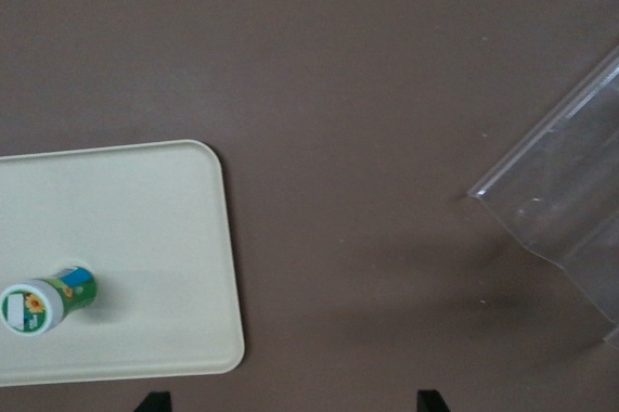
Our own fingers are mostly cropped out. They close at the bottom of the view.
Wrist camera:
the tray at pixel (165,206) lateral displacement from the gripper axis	Left by 0.167 m
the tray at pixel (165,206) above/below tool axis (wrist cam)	Up by 0.061 m
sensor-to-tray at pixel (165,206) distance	0.463 m
